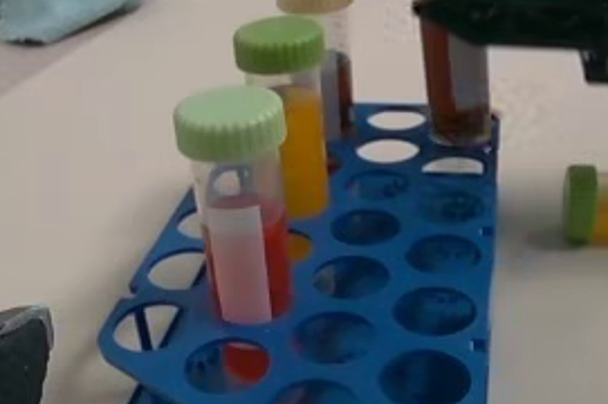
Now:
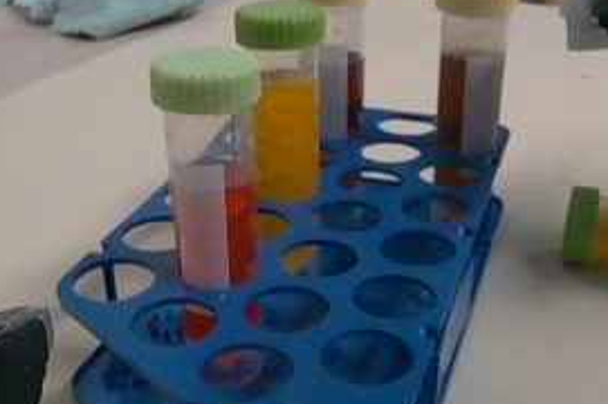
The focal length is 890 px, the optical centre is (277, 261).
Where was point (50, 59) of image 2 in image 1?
[2, 72]
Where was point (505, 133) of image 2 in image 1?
[497, 119]
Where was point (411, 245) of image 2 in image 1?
[436, 252]
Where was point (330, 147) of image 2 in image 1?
[332, 153]
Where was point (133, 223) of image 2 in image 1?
[154, 260]
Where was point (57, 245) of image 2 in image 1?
[63, 280]
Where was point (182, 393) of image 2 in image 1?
out of view
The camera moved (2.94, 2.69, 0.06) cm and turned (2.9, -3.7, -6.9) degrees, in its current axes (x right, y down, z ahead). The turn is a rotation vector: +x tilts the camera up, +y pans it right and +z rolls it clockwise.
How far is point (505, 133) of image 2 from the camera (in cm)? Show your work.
Match in image 1: (497, 119)
Lens distortion: small
Without the rotation = (497, 119) rotated by (-2.9, 3.7, 6.9) degrees = (570, 194)
Disparity in x = 570 − 505 = 65 px
Pixels from centre = 570 − 277 = 293 px
Depth = (focal length × move right − pixels from centre × move ahead) ÷ disparity = (890 × 2.94 − 293 × 0.06) ÷ 65 = (2616.6 − 17.58) ÷ 65 = 2599.02 ÷ 65 = 40.0 cm
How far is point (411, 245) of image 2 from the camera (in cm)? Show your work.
Match in image 1: (436, 252)
Lens distortion: small
Without the rotation = (436, 252) rotated by (-2.9, 3.7, 6.9) degrees = (493, 320)
Disparity in x = 493 − 411 = 82 px
Pixels from centre = 493 − 277 = 216 px
Depth = (focal length × move right − pixels from centre × move ahead) ÷ disparity = (890 × 2.94 − 216 × 0.06) ÷ 82 = (2616.6 − 12.96) ÷ 82 = 2603.64 ÷ 82 = 31.8 cm
